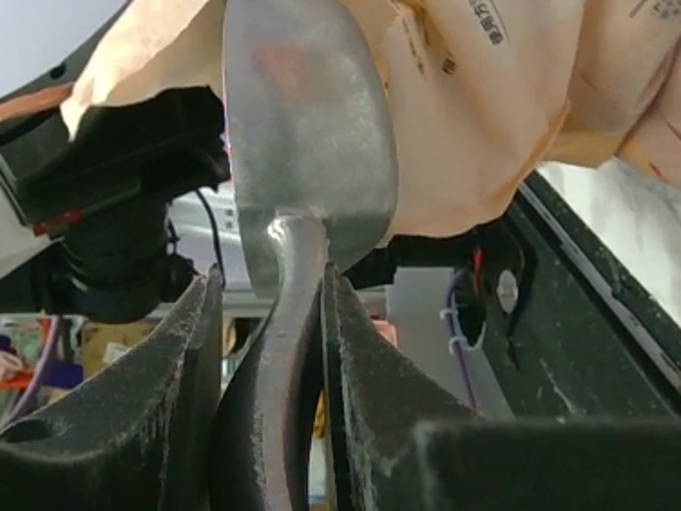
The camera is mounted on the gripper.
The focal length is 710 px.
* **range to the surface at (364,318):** 11 centimetres.
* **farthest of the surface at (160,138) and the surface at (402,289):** The surface at (402,289).
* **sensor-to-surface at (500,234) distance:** 51 centimetres.
